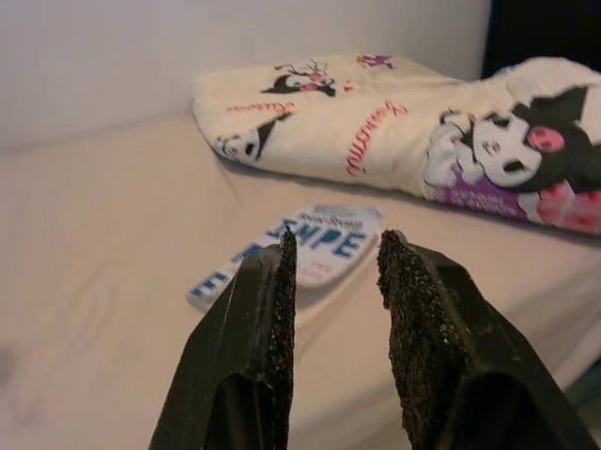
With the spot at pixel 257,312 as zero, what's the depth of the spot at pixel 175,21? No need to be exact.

80 cm

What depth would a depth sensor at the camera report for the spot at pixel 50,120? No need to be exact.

87 cm

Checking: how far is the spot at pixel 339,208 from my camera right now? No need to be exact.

47 cm

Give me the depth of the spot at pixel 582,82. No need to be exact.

50 cm

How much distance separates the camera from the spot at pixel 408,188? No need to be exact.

51 cm

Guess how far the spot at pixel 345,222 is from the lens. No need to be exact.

45 cm

